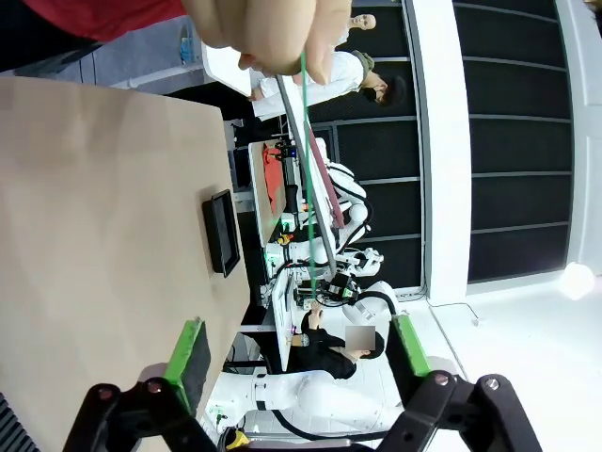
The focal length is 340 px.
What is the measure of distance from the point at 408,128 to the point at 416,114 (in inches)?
8.72

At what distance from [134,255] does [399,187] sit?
14.559ft

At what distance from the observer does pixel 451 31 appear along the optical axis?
3.57m

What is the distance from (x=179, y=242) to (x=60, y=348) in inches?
13.25

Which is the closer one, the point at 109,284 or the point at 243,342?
the point at 109,284

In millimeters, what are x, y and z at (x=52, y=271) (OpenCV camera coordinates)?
(-245, 40, 272)

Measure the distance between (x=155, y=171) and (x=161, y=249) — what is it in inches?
4.95

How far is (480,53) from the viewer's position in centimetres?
372.9

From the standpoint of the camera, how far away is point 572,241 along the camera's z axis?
14.415 feet

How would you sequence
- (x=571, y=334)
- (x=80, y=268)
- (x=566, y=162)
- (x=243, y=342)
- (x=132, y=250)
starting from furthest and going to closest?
(x=566, y=162) → (x=571, y=334) → (x=243, y=342) → (x=132, y=250) → (x=80, y=268)

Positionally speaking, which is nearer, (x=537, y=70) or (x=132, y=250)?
(x=132, y=250)

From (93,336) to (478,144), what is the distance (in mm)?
4838

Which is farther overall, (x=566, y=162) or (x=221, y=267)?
(x=566, y=162)

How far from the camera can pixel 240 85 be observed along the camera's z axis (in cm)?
118.1

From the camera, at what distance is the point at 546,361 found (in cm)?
306.4

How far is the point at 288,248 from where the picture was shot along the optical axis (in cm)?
204.4

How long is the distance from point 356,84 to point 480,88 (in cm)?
275.7

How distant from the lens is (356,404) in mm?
865

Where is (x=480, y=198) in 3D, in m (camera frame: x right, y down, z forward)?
(2.550, -0.468, 4.367)

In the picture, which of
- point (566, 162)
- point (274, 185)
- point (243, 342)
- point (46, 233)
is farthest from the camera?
point (566, 162)

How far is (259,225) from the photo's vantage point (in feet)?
6.16

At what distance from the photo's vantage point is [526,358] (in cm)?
322.2

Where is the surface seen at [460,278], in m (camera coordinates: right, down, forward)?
(2.314, 0.680, 4.537)
